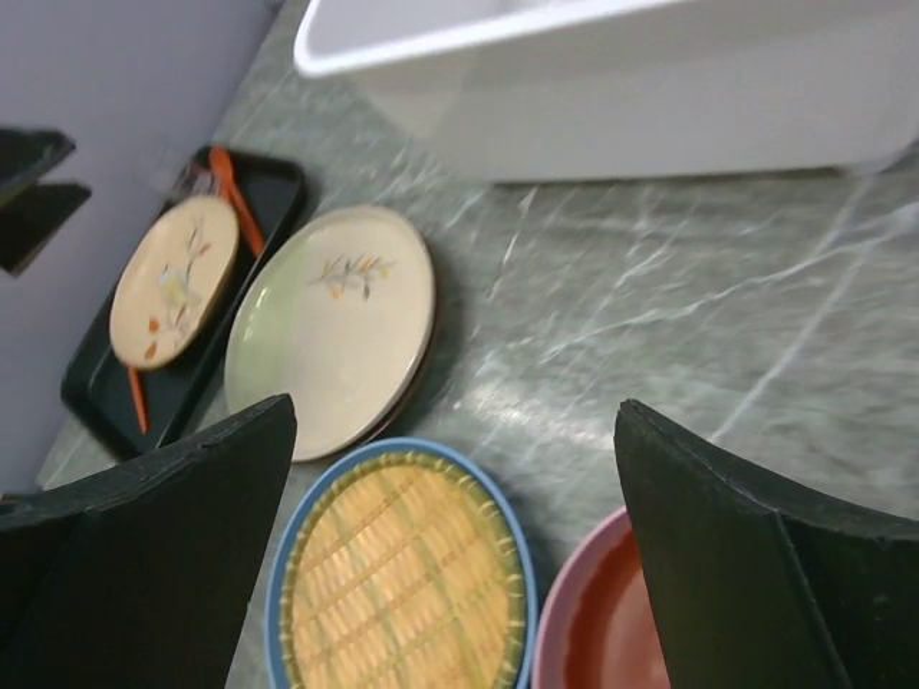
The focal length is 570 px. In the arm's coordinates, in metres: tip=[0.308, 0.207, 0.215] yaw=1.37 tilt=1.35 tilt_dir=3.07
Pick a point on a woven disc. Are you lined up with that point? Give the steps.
Woven disc: at (397, 574)
Going straight down, the gripper lands at: (652, 511)
Offset right in the image ≈ -0.161 m
Offset up in the image ≈ -0.029 m
Image right, in the arm's axes = (cos(yaw), sin(yaw)) = (cos(1.37), sin(1.37)) = (0.199, 0.980)
Image up, in the arm's axes = (-sin(yaw), cos(yaw)) = (-0.980, 0.199)
Move = offset right × image right + offset up × image up = -0.161 × (0.199, 0.980) + (-0.029) × (-0.980, 0.199) = (-0.004, -0.164) m
Target = tip + move = (0.308, 0.207) + (-0.004, -0.164) = (0.304, 0.043) m
Length of the move = √((-0.004)² + (-0.164)²) = 0.164 m
Lined up (within 0.02 m)? 0.164 ≥ 0.02, so no
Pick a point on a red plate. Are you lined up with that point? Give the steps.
Red plate: at (609, 633)
Going straight down, the gripper lands at: (652, 511)
Offset right in the image ≈ -0.027 m
Offset up in the image ≈ -0.060 m
Image right, in the arm's axes = (cos(yaw), sin(yaw)) = (cos(1.37), sin(1.37)) = (0.199, 0.980)
Image up, in the arm's axes = (-sin(yaw), cos(yaw)) = (-0.980, 0.199)
Move = offset right × image right + offset up × image up = -0.027 × (0.199, 0.980) + (-0.060) × (-0.980, 0.199) = (0.053, -0.038) m
Target = tip + move = (0.308, 0.207) + (0.053, -0.038) = (0.361, 0.169) m
Length of the move = √(0.053² + (-0.038)²) = 0.065 m
Lined up (within 0.02 m)? 0.065 ≥ 0.02, so no
